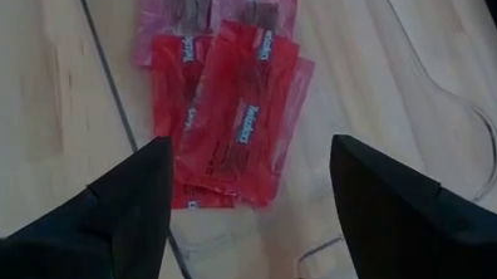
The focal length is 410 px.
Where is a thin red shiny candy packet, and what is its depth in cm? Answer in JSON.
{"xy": [227, 153], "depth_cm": 25.2}
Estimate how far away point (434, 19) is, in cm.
35.7
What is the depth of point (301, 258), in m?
0.27
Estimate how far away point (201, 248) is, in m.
0.25
